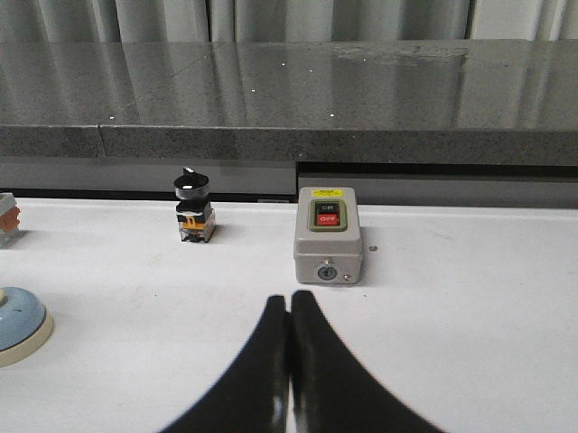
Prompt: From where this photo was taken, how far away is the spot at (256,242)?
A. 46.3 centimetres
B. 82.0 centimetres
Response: A

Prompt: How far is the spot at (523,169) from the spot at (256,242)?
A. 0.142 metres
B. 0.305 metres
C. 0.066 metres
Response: B

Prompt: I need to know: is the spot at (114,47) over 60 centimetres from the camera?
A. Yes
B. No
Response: A

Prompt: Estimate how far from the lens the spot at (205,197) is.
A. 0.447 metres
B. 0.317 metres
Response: A

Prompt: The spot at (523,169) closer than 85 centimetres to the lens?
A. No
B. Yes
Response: B

